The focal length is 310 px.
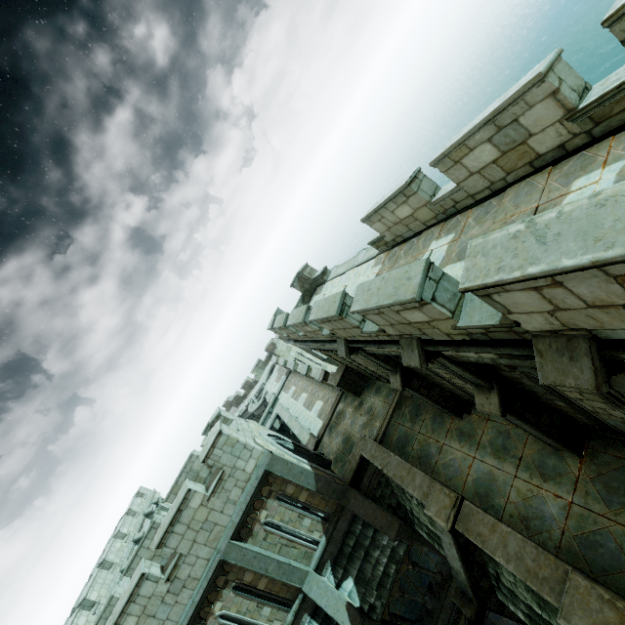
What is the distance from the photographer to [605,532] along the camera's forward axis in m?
5.92

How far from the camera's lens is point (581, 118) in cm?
452

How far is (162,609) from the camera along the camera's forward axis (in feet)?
33.5

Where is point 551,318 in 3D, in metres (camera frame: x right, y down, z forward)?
(2.49, 0.07, 3.26)

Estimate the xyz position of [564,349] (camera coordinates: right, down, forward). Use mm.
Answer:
(2731, 396, 3381)

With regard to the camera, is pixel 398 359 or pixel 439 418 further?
pixel 439 418

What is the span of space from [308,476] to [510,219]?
1081 centimetres

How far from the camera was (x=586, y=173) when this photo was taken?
14.9ft

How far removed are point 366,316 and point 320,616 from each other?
1230 cm

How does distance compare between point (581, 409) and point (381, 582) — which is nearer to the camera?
point (581, 409)

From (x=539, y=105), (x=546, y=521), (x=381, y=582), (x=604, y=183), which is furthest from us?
(x=381, y=582)

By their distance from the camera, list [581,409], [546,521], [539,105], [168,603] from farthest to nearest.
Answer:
1. [168,603]
2. [546,521]
3. [581,409]
4. [539,105]

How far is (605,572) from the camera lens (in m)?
5.65

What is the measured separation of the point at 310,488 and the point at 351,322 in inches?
314

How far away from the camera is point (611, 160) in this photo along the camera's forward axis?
14.0 feet

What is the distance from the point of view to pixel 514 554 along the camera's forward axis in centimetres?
643

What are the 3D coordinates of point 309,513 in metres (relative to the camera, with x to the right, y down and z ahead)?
(-0.13, 7.77, 12.09)

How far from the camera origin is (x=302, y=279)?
17203mm

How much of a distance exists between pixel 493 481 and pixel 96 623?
16.1 metres

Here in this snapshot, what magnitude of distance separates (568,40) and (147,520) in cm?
11060

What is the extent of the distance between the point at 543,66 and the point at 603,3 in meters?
99.5

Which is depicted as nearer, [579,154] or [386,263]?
[579,154]

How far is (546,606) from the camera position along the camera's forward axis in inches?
261
